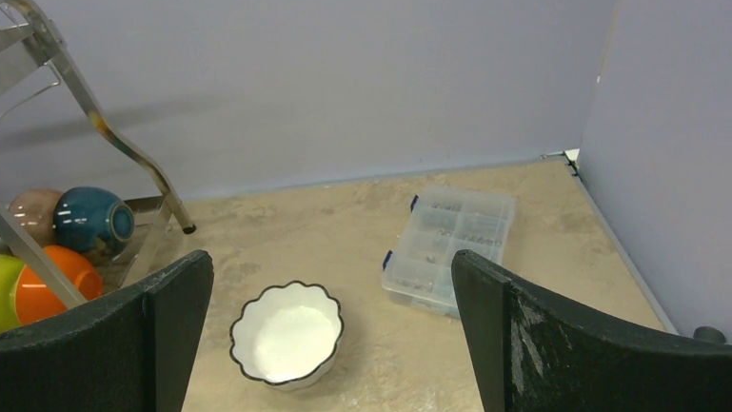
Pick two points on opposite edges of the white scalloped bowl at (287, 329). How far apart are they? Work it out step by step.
Actual size ≈ 13.0 cm
Edge pixels: (239, 318), (337, 349)
Size in the image = √((337 - 239)² + (349 - 318)²) = 103 px
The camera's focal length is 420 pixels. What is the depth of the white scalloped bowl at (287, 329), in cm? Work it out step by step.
Distance = focal length · actual size / size in the image = 420 · 13.0 / 103 = 53.0 cm
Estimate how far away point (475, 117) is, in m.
0.696
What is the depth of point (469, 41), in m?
0.616
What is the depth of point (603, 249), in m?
0.550
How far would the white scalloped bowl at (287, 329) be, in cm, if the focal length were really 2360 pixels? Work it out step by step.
Distance = focal length · actual size / size in the image = 2360 · 13.0 / 103 = 297.9 cm
